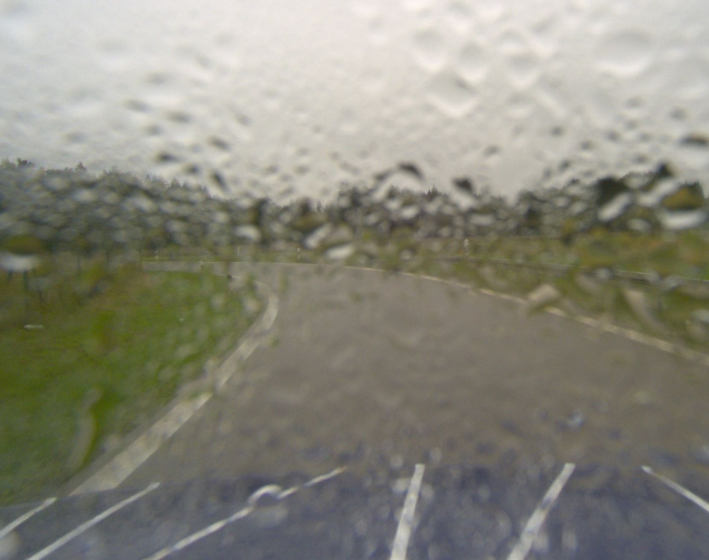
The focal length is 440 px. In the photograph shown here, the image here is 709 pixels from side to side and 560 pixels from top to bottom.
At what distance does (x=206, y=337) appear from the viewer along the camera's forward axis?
876 cm

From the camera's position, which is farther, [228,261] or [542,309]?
[228,261]

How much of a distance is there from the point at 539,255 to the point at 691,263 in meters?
7.81

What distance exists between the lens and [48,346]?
26.1 feet

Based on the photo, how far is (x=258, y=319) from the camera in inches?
427

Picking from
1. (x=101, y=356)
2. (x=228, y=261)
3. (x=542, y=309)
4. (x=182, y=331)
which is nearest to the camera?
(x=101, y=356)

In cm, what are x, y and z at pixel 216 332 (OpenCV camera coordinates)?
(-255, 97, 915)

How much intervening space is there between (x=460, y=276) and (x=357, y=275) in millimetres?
5554

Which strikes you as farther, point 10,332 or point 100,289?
point 100,289

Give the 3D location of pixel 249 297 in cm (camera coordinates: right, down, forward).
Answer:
(-315, 50, 1482)

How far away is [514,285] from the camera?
11.3 meters

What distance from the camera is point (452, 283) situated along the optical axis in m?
14.1

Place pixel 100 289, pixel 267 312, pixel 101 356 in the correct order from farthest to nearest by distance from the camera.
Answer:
1. pixel 100 289
2. pixel 267 312
3. pixel 101 356

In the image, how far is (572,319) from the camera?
24.3 ft

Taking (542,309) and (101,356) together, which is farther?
(542,309)

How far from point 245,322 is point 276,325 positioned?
105 centimetres

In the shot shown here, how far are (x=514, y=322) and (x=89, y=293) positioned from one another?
995cm

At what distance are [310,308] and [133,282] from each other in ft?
27.4

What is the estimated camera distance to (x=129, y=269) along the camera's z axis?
676 inches

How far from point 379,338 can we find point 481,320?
200 cm

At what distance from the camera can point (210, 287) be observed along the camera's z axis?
2022 centimetres

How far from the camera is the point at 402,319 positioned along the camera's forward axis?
8868mm

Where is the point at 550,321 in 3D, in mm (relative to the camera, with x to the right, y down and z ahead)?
(3432, 726, 7336)
